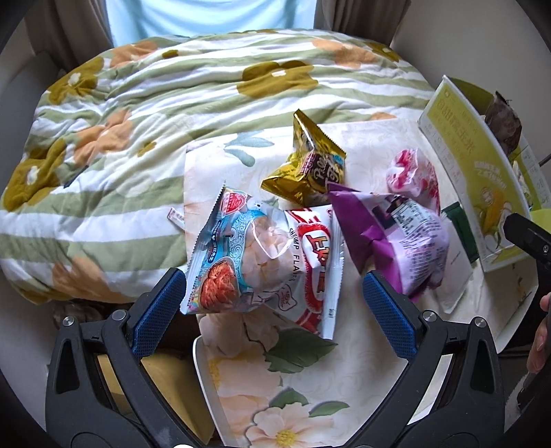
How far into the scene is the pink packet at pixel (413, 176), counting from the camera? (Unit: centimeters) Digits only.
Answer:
20.1
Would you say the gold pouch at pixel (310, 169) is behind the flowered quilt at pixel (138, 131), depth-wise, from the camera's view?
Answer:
No.
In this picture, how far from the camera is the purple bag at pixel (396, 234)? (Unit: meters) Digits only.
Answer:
0.146
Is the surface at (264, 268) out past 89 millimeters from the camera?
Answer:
Yes.
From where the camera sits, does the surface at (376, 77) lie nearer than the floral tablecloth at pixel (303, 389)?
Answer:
No.
